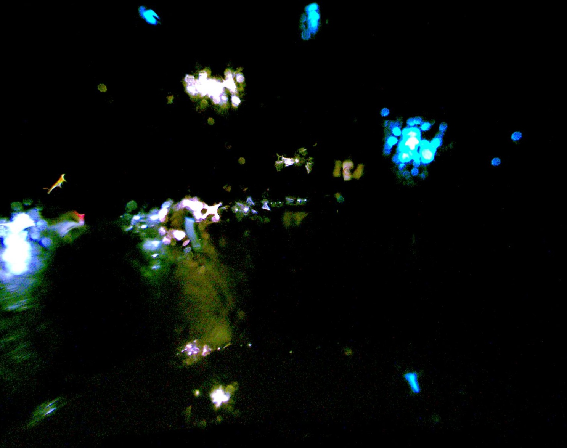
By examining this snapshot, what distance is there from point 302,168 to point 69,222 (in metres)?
50.4

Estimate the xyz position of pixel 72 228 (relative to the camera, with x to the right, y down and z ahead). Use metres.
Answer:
(-12.07, 0.21, 21.74)

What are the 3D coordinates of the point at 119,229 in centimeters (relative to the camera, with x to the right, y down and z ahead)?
(-757, 25, 1753)

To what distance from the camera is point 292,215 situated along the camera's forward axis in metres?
69.1

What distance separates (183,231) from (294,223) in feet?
166

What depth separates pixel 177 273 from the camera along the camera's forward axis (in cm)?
841

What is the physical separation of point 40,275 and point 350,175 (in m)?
17.5

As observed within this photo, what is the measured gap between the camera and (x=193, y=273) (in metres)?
8.40

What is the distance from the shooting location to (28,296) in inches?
265

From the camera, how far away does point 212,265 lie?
9.42 meters

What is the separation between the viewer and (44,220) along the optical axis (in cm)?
1957

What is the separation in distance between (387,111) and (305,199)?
200 feet

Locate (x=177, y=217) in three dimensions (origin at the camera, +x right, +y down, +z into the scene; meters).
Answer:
(-8.04, -0.50, 28.62)

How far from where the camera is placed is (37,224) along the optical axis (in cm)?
1906

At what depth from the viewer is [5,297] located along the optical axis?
21.8 feet

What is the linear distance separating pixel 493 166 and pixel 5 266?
38.2 feet

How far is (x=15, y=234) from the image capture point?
18536 mm

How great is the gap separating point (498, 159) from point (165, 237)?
49.6 feet
